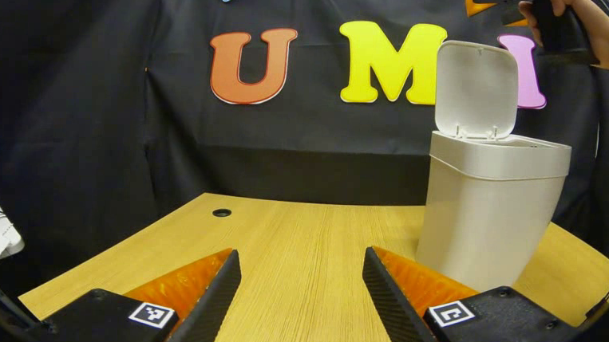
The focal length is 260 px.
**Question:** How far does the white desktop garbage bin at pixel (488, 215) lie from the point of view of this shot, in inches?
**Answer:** 9.8 inches

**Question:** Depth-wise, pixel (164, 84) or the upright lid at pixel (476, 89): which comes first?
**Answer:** the upright lid at pixel (476, 89)

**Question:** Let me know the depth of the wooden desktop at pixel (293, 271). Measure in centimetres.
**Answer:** 40.9 centimetres

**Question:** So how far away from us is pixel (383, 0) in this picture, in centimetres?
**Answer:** 60.9 centimetres

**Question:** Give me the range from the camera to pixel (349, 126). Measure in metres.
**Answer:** 0.709 metres

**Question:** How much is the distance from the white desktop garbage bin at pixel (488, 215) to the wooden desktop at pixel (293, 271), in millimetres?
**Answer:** 318 millimetres

